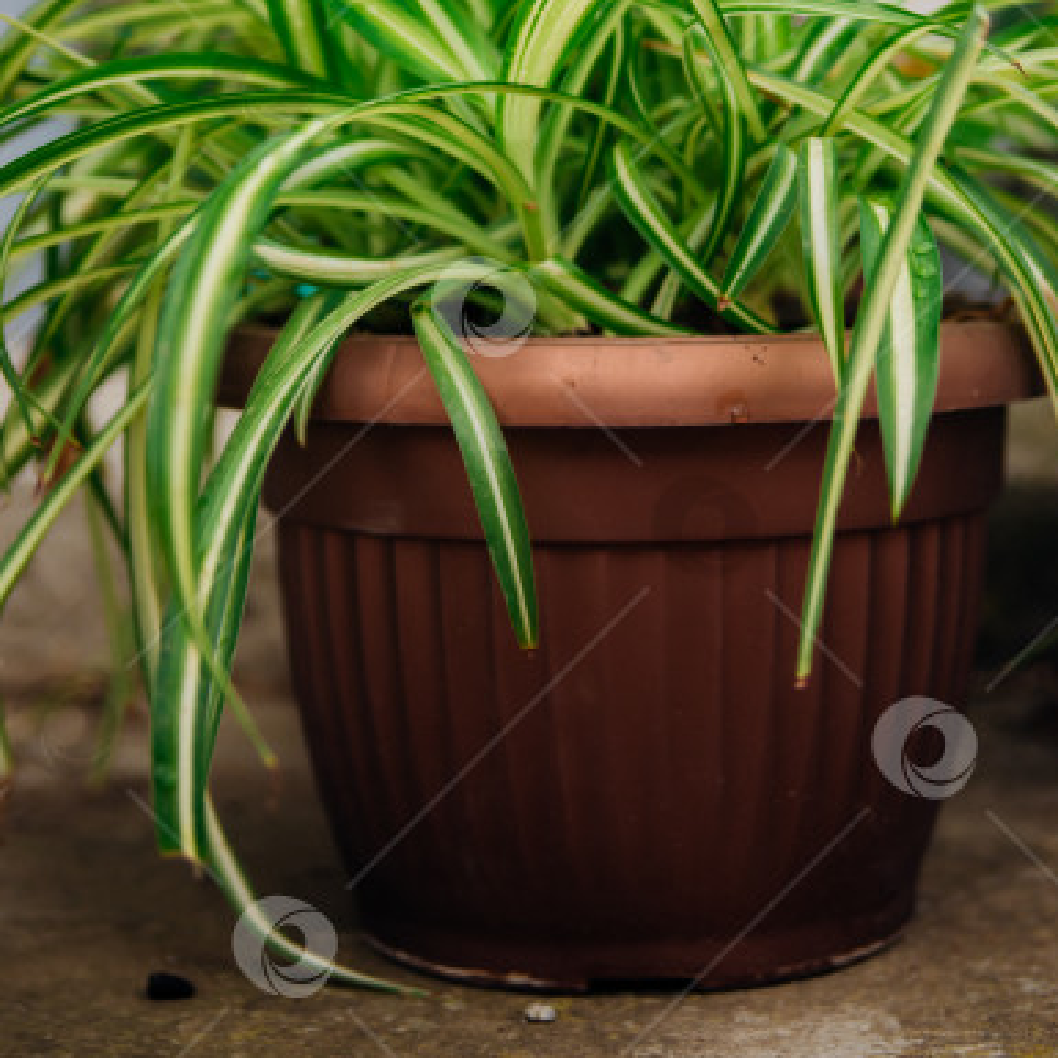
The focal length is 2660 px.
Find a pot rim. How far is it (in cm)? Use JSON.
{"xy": [641, 377], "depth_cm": 76.6}
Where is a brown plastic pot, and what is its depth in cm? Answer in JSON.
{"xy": [633, 658], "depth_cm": 78.6}
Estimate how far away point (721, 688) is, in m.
0.79
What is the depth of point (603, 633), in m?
0.78
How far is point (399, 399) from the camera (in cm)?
77.6
